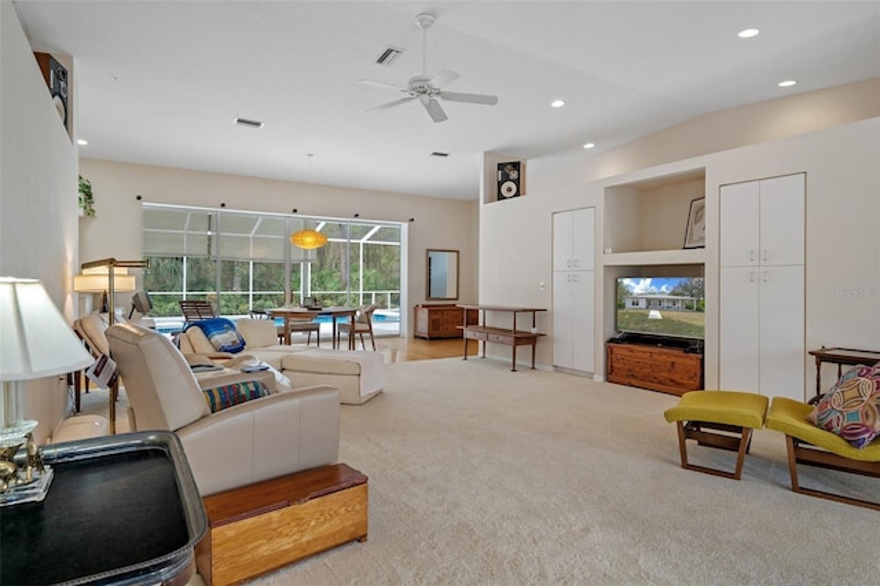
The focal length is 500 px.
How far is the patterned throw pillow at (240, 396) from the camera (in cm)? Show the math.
Opposite edges: (207, 401), (264, 383)
Physical span: about 30.8 cm
Span in the image = sqrt((264 - 207)^2 + (401 - 383)^2) = 60 px
Depth = focal length * physical span / span in the image = 500 * 30.8 / 60 = 256.7 cm
